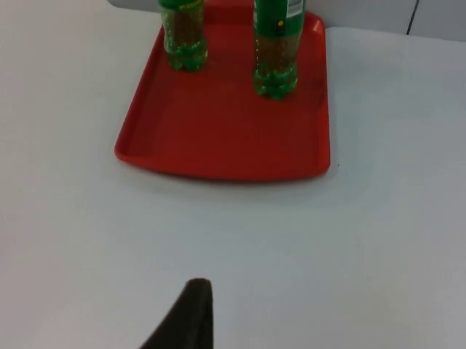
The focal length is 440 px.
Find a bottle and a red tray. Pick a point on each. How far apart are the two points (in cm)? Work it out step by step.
Bottle: at (279, 18), depth ≈ 52.2 cm
Red tray: at (201, 123), depth ≈ 57.8 cm
Gap across the image ≈ 14.9 cm
Depth gap = 57.8 − 52.2 = 5.6 cm
Total distance = √(gap across the image² + depth gap²) = √(14.9² + 5.6²) = 15.9 cm
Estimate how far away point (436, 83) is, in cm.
62.9
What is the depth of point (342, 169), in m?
0.526
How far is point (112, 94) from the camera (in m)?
0.623
